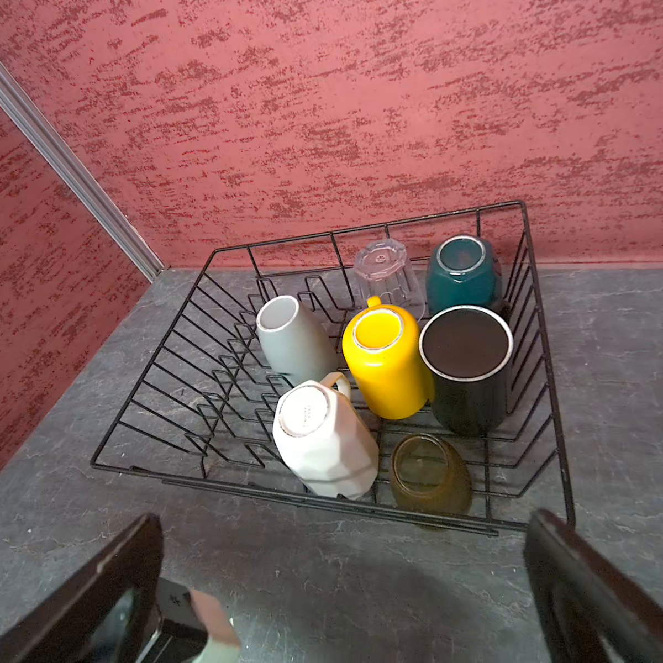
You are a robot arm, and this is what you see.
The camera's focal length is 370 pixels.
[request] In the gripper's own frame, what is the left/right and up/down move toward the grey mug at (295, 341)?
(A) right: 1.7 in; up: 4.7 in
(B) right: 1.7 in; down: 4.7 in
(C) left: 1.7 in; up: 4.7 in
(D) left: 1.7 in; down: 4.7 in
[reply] D
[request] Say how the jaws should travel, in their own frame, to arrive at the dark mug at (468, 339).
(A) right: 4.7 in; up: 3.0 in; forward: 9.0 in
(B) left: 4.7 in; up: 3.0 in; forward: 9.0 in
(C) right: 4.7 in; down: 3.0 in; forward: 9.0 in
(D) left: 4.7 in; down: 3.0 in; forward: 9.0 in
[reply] C
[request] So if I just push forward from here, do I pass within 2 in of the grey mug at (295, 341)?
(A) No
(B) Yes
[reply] A
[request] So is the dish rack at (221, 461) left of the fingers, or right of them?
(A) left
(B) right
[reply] A
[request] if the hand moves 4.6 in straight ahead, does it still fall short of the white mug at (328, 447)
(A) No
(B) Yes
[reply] B
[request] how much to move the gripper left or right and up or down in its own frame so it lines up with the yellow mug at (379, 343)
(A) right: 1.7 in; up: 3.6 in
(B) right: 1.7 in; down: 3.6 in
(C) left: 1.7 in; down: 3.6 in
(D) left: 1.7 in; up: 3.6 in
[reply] B
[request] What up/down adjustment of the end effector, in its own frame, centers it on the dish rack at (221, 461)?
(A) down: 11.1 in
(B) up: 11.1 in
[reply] A
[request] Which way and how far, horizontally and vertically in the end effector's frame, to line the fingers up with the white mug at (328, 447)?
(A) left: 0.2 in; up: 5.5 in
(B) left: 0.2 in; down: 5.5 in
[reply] B
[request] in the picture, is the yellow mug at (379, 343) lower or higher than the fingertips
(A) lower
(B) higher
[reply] B
